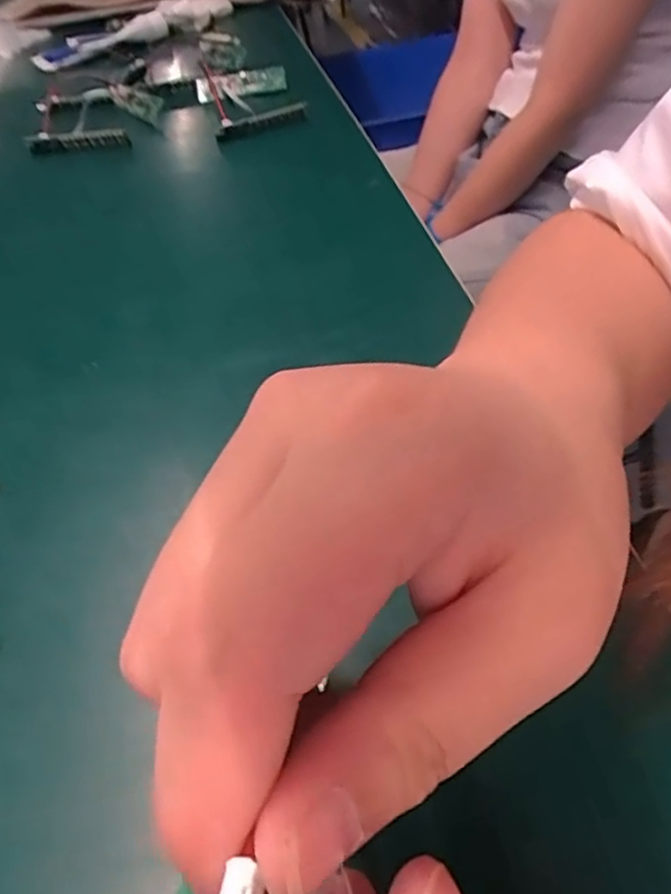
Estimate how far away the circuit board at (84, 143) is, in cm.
55.9
